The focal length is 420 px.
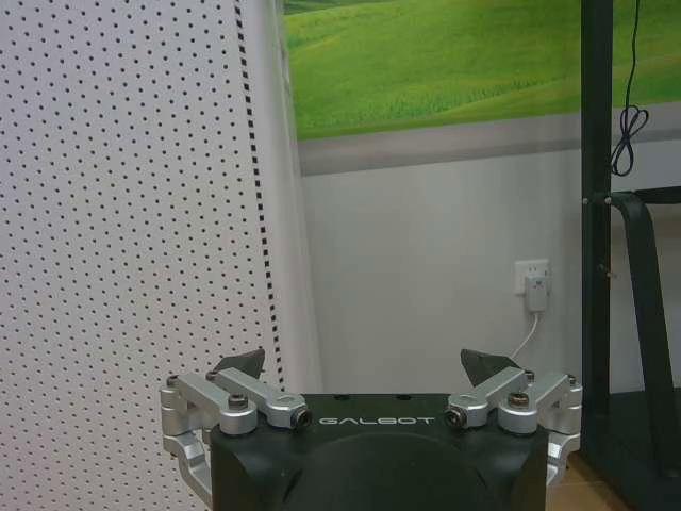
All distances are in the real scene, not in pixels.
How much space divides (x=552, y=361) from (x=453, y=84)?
73.6 centimetres

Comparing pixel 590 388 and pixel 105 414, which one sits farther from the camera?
pixel 590 388

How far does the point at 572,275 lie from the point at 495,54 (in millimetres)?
564

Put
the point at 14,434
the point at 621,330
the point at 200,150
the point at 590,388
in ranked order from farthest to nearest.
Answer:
the point at 621,330
the point at 590,388
the point at 14,434
the point at 200,150

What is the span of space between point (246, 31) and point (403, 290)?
71.7 cm

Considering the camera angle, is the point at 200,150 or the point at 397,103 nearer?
the point at 200,150

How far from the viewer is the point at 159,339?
1.724ft

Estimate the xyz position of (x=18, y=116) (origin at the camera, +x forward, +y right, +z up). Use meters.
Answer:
(0.484, -0.380, 0.171)

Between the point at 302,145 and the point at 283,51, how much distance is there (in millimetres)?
346

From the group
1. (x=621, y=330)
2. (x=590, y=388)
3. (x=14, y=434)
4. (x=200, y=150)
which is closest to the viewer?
(x=200, y=150)

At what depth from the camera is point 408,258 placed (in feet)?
3.423

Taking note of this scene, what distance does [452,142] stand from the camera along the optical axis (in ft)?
3.267

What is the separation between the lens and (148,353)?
52.9cm

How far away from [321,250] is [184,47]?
0.624 m

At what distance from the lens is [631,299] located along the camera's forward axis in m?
1.047

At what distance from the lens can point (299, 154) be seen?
3.294 feet

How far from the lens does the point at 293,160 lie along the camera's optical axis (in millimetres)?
691

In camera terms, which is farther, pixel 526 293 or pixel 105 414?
pixel 526 293

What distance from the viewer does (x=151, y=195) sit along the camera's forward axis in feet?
1.633

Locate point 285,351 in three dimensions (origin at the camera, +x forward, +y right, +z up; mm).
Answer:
(540, -74, -115)

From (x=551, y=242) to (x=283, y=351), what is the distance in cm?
78.6

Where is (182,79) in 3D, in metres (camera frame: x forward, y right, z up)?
(0.478, -0.185, 0.211)

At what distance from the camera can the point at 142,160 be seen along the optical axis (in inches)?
19.35
